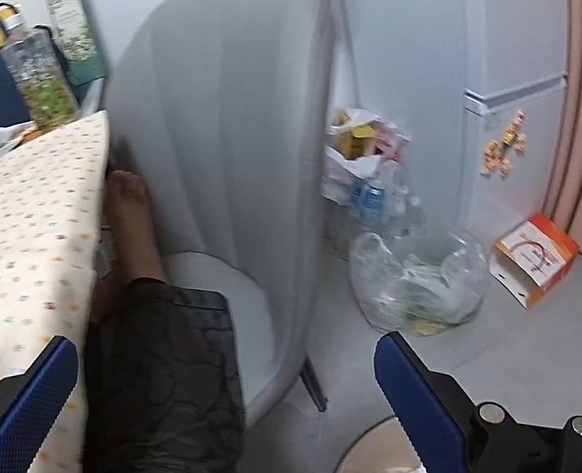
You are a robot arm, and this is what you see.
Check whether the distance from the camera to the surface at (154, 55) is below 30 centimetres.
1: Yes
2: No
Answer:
2
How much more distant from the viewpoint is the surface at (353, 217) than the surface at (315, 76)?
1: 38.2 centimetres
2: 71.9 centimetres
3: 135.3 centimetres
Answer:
2
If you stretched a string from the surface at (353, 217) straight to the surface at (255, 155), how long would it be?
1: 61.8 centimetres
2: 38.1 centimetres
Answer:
1
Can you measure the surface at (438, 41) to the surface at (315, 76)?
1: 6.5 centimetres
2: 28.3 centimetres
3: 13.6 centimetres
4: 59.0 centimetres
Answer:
4
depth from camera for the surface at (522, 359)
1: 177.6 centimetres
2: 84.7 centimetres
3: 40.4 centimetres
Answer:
2
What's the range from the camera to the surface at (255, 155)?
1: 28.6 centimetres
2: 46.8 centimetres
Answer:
2
